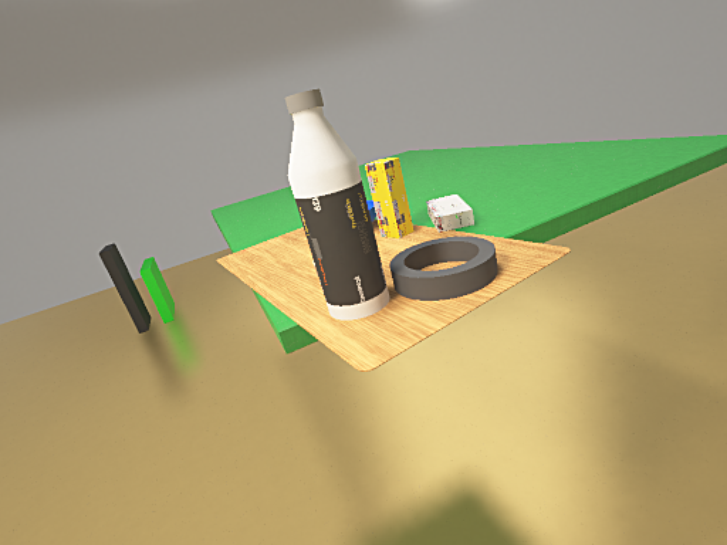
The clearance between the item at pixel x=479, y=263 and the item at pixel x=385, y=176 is 11.1 cm.
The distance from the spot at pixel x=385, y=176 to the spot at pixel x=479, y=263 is 22.3 cm.
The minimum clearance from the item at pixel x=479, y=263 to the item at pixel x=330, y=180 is 0.9 cm.
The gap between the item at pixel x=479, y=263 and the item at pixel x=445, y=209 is 9.6 cm.
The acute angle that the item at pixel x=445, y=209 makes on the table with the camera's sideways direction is 89 deg.
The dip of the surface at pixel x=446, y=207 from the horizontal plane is 1 deg.
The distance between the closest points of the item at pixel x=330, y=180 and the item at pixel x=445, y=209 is 17.1 cm.
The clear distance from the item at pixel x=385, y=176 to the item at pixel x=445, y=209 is 3.1 cm.
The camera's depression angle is 21 deg.
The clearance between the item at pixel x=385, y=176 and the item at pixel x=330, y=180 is 15.9 cm.
